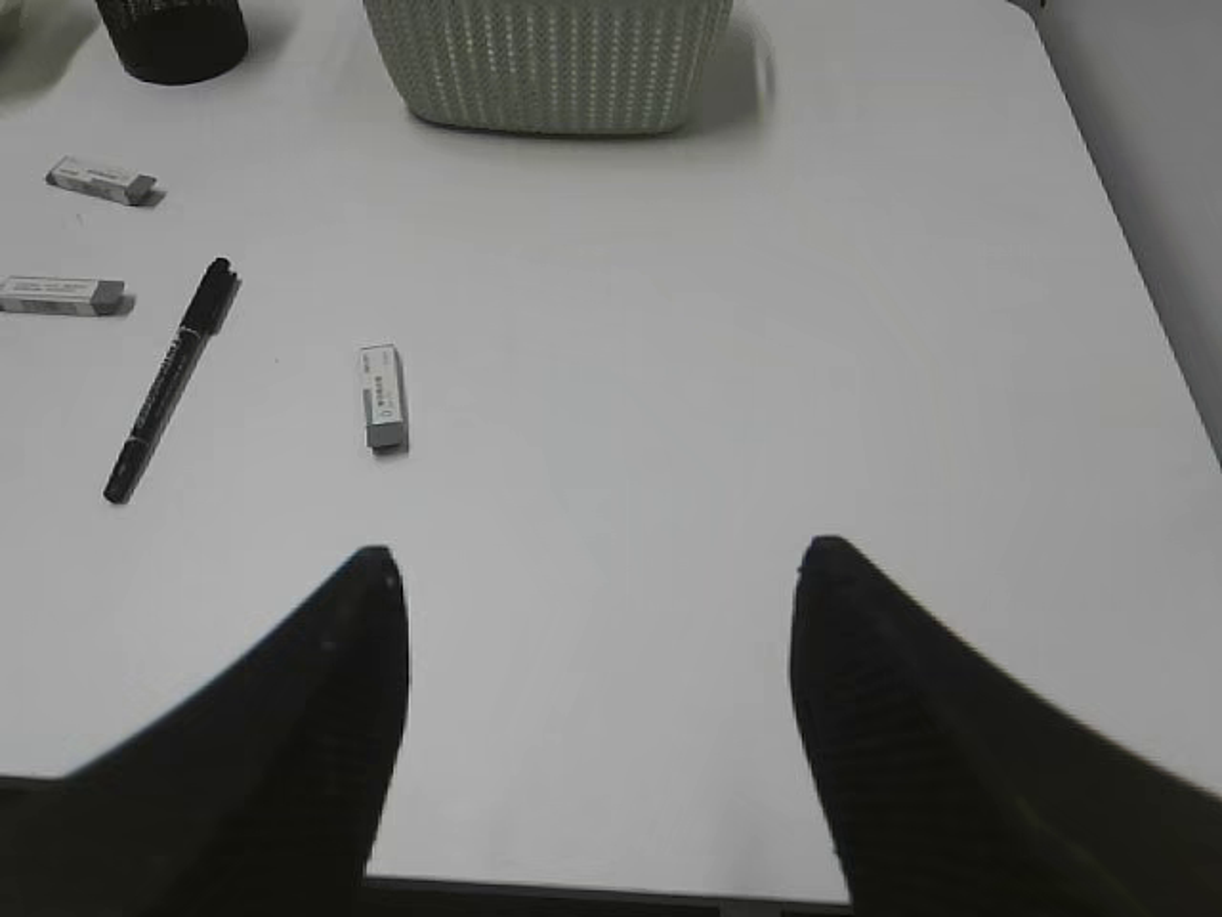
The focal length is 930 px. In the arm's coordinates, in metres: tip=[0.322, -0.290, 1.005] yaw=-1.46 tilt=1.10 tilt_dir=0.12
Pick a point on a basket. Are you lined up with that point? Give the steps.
Basket: pixel (556, 58)
Going straight down, the gripper lands: below the picture
Gap right in the picture ~ -0.021 m
Gap up in the picture ~ 0.401 m
Picture right, in the arm's axes = (cos(yaw), sin(yaw)) = (cos(-1.46), sin(-1.46)) = (0.111, -0.994)
Picture up, in the arm's axes = (-sin(yaw), cos(yaw)) = (0.994, 0.111)
Move = gap right * picture right + gap up * picture up = -0.021 * (0.111, -0.994) + 0.401 * (0.994, 0.111) = (0.396, 0.065) m
Target = tip + move = (0.322, -0.290) + (0.396, 0.065) = (0.718, -0.225) m
Distance to move = sqrt(0.396**2 + 0.065**2) = 0.401 m
Lined up (within 0.02 m)? 0.401 >= 0.02, so no
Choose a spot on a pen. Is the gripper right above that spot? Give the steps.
Pen: pixel (168, 381)
Going straight down, the gripper lands: below the picture
Gap right in the picture ~ -0.193 m
Gap up in the picture ~ 0.223 m
Picture right, in the arm's axes = (cos(yaw), sin(yaw)) = (cos(-1.46), sin(-1.46)) = (0.111, -0.994)
Picture up, in the arm's axes = (-sin(yaw), cos(yaw)) = (0.994, 0.111)
Move = gap right * picture right + gap up * picture up = -0.193 * (0.111, -0.994) + 0.223 * (0.994, 0.111) = (0.200, 0.217) m
Target = tip + move = (0.322, -0.290) + (0.200, 0.217) = (0.522, -0.073) m
Distance to move = sqrt(0.200**2 + 0.217**2) = 0.295 m
Lined up (within 0.02 m)? 0.295 >= 0.02, so no
